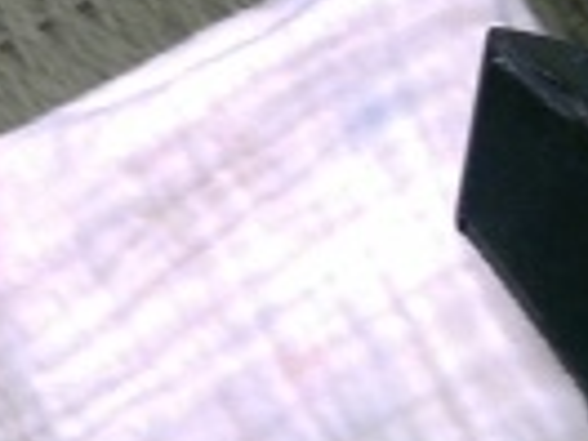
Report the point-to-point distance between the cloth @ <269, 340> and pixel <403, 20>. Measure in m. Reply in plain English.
Roughly 0.064 m in a straight line.
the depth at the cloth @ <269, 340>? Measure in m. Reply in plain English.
Somewhere near 0.183 m.
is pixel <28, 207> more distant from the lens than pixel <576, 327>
yes
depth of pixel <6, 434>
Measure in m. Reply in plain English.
Roughly 0.170 m from the viewpoint.
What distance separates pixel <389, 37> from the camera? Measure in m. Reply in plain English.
Its depth is about 0.182 m.
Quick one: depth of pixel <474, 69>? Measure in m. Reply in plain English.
Roughly 0.189 m from the viewpoint.
